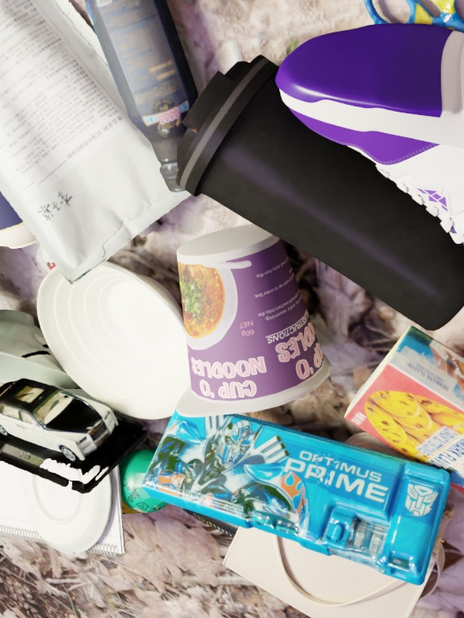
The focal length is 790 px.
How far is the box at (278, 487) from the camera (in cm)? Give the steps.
Endpoints: (161, 439), (439, 530)
Real span ≈ 25.0 cm
Apparent span = sqrt((439 - 161)^2 + (530 - 439)^2) = 293 px
Depth = focal length * real span / apparent span = 790 * 25.0 / 293 = 67.4 cm
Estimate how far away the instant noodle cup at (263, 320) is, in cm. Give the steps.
Endpoints: (249, 223), (249, 412)
Real span ≈ 15.2 cm
Apparent span = 412 - 223 = 189 px
Depth = focal length * real span / apparent span = 790 * 15.2 / 189 = 63.5 cm
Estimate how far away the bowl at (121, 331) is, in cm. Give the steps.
Endpoints: (113, 263), (113, 409)
Real span ≈ 13.8 cm
Apparent span = 409 - 263 = 146 px
Depth = focal length * real span / apparent span = 790 * 13.8 / 146 = 74.7 cm
